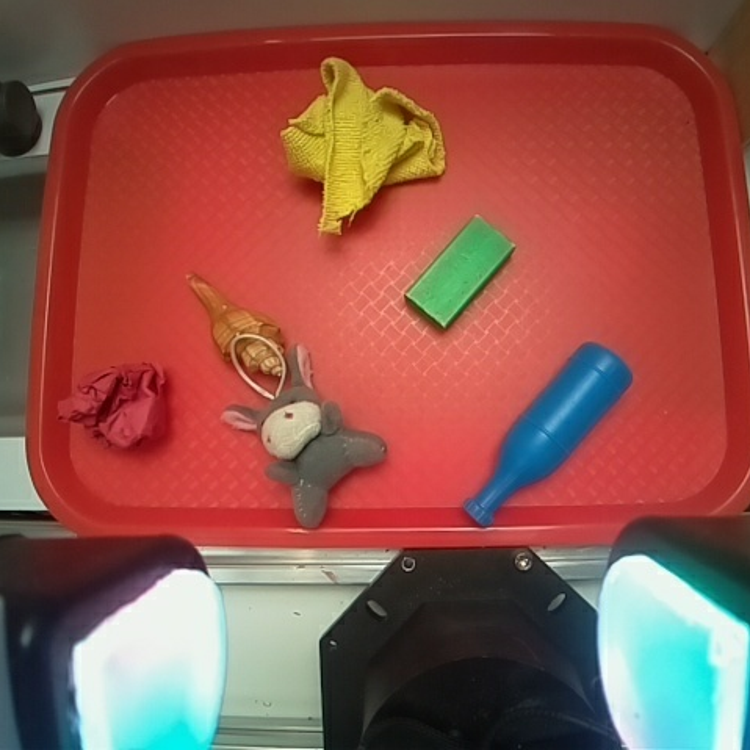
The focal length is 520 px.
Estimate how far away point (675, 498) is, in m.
0.283
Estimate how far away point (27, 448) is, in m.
0.286
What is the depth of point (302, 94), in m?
0.314
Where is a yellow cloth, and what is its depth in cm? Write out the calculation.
Pixel: (359, 140)
Endpoints: (292, 170), (411, 100)
Apparent span = √((411 − 292)² + (170 − 100)²) = 138 px
Actual span ≈ 7.5 cm
Depth = focal length × actual span / apparent span = 520 × 7.5 / 138 = 28.3 cm
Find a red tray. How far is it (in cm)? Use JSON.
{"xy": [702, 281], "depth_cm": 29.6}
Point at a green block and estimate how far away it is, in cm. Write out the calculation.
Pixel: (462, 273)
Endpoints: (423, 315), (497, 231)
Apparent span = √((497 − 423)² + (315 − 231)²) = 112 px
Actual span ≈ 6.4 cm
Depth = focal length × actual span / apparent span = 520 × 6.4 / 112 = 29.7 cm
